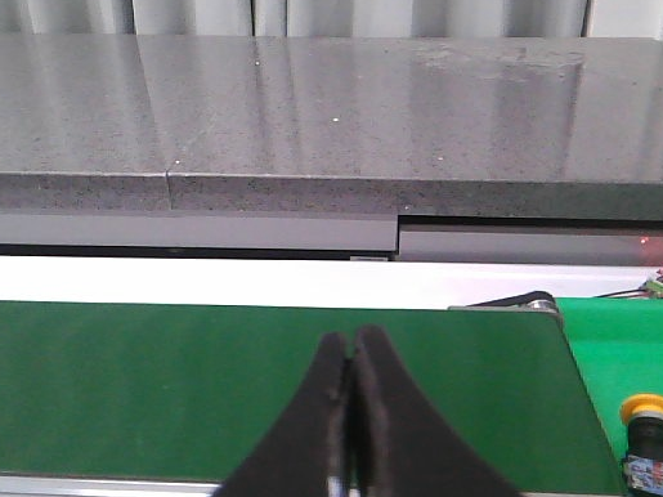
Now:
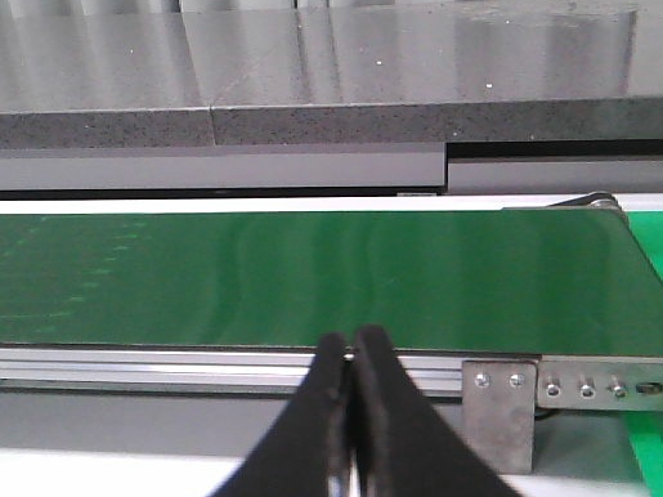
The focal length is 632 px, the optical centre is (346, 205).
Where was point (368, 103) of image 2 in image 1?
[324, 175]
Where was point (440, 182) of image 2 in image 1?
[392, 247]
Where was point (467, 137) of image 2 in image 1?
[418, 210]
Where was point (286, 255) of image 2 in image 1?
[241, 361]
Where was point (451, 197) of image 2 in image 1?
[401, 264]
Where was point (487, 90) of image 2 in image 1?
[438, 164]
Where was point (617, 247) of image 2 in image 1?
[551, 359]
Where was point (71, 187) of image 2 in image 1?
[22, 242]
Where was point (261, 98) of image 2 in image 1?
[219, 163]
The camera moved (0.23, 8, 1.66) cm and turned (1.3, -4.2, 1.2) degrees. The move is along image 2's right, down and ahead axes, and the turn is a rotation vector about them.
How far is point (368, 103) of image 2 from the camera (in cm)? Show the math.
Match in image 1: (324, 175)
Lens distortion: small
Corrected for the turn = (324, 175) rotated by (-1.3, 4.2, -1.2) degrees = (370, 189)
Parallax in y = 189 - 103 = 86 px
Pixels from centre = 189 - 205 = -16 px
Depth = (focal length * move down - pixels from centre * move ahead) / parallax = (632 * 8 - (-16) * 1.66) / 86 = (5056 - (-26.56)) / 86 = 5082.56 / 86 = 59.1 cm
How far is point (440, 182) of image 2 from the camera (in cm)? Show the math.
Match in image 1: (392, 247)
Lens distortion: small
Corrected for the turn = (392, 247) rotated by (-1.3, 4.2, -1.2) degrees = (440, 260)
Parallax in y = 260 - 182 = 78 px
Pixels from centre = 260 - 205 = 55 px
Depth = (focal length * move down - pixels from centre * move ahead) / parallax = (632 * 8 - 55 * 1.66) / 78 = (5056 - 91.3) / 78 = 4964.7 / 78 = 63.6 cm
